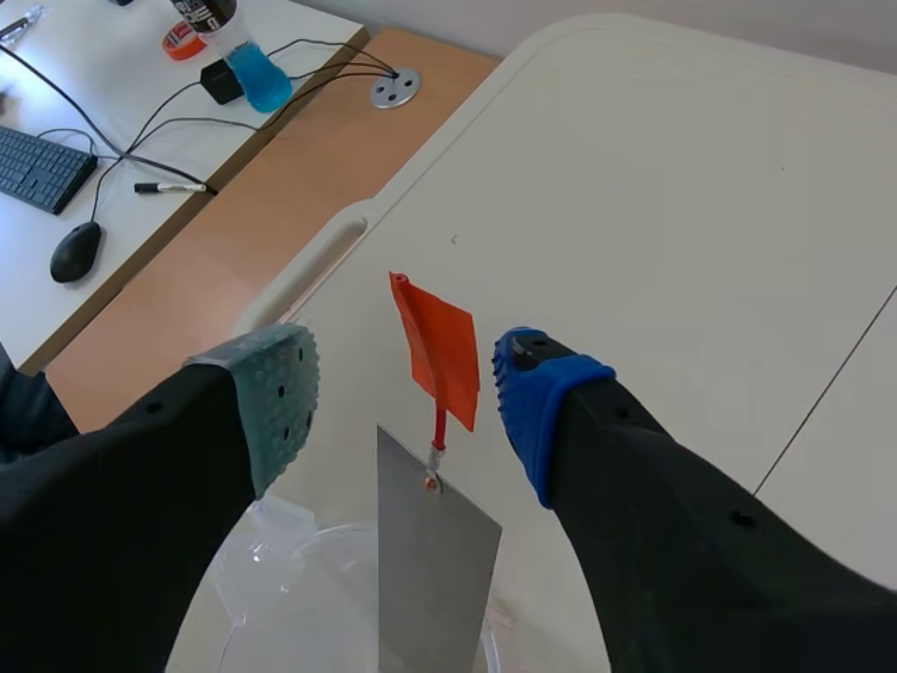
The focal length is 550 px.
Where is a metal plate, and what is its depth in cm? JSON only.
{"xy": [390, 91], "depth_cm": 77.1}
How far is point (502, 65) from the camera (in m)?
0.399
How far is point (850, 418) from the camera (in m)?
0.238
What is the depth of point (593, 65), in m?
0.375
